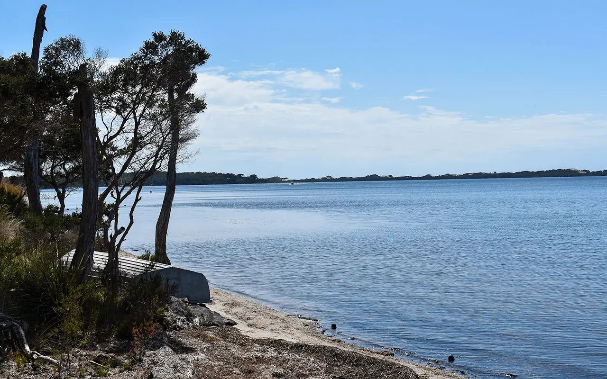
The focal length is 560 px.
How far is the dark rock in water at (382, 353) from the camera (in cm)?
1032.8
